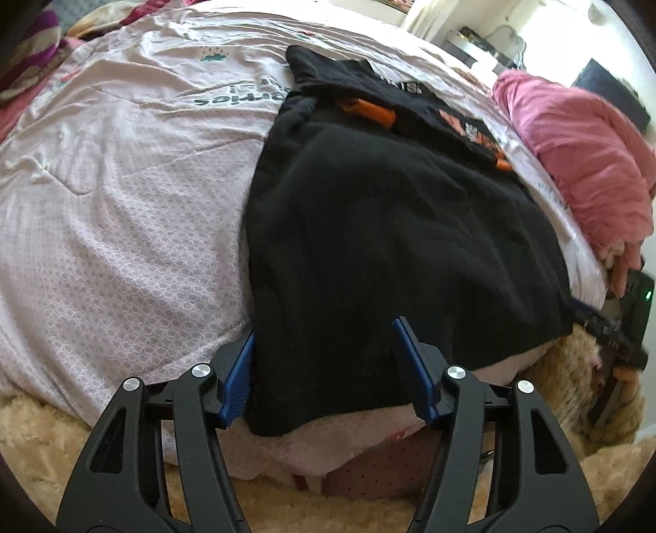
Question: At what distance from the camera does the spot at (160,369) appear?
Answer: 8.6 cm

Question: What's the camera depth reading for the spot at (213,112)?
Answer: 17.3 cm

Question: Determine whether the spot at (180,175) or the spot at (508,339) is closer to the camera.
Answer: The spot at (180,175)

Question: Please give distance of the spot at (421,171) from the spot at (213,112).
Answer: 18.5 cm

